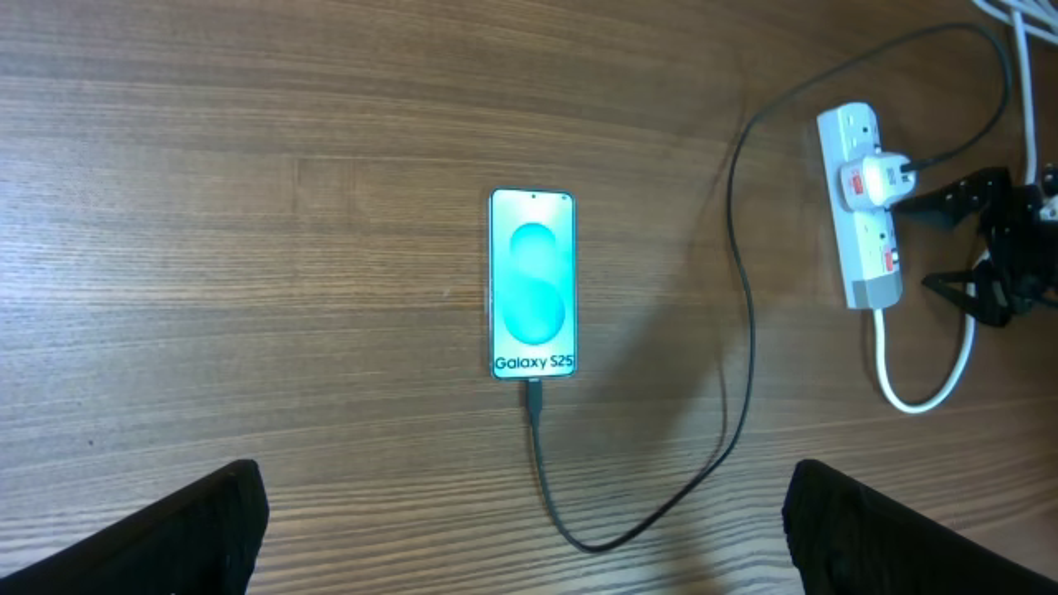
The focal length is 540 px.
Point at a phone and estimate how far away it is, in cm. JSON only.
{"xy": [531, 214], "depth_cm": 41.9}
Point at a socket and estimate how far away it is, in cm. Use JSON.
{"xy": [850, 139], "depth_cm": 52.4}
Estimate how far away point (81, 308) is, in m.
0.32
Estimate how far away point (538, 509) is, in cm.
42.1
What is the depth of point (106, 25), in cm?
33.1
